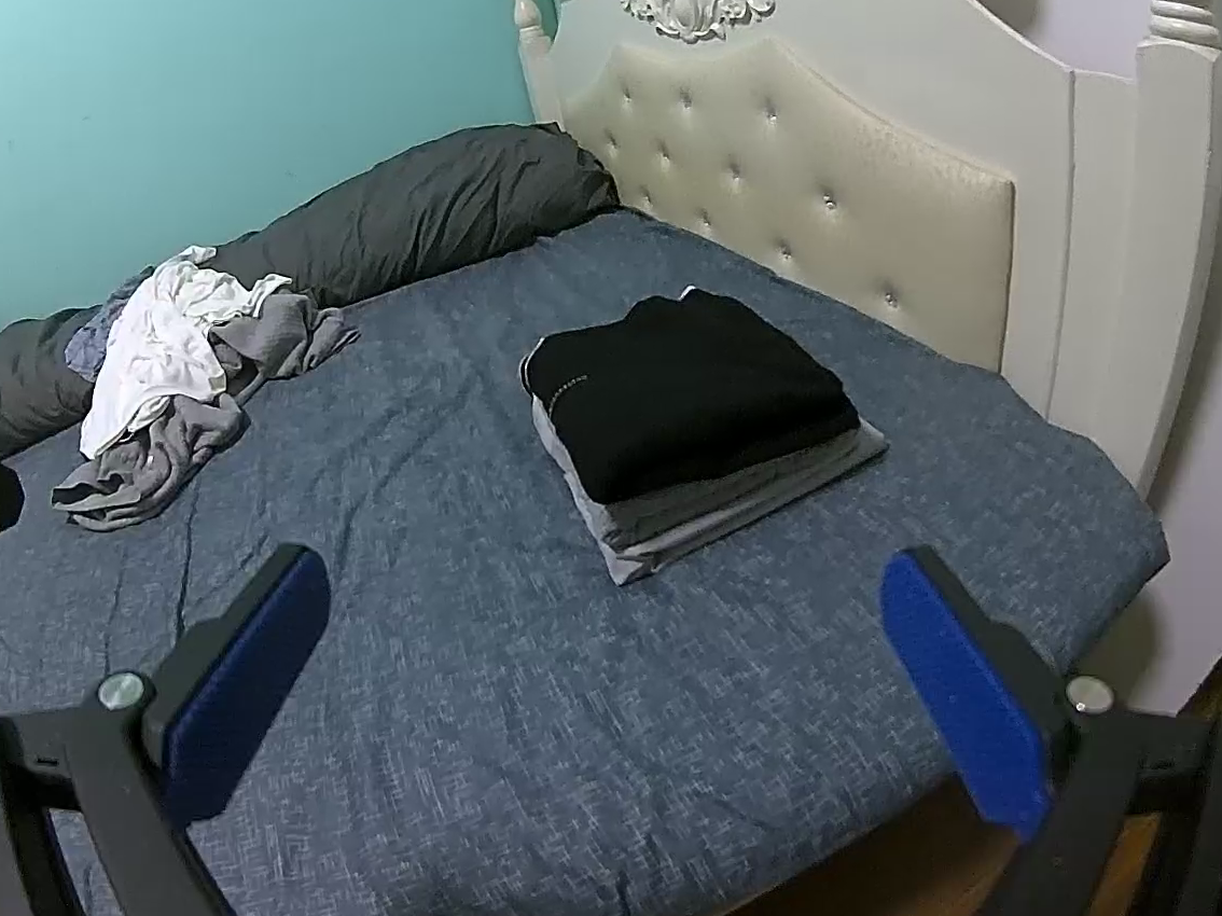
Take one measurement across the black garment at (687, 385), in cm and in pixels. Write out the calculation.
True size ≈ 22.0 cm
Edges: (555, 430), (802, 347)
Size in pixels = sqrt((802 - 555)^2 + (430 - 347)^2) = 261 px
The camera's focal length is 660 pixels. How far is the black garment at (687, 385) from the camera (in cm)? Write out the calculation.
Depth = focal length * true size / size in pixels = 660 * 22.0 / 261 = 55.6 cm
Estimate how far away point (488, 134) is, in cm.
131.2
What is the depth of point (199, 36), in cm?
115.5
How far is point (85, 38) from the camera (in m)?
1.020
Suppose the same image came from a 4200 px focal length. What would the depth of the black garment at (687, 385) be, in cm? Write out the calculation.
Depth = focal length * true size / size in pixels = 4200 * 22.0 / 261 = 354.0 cm
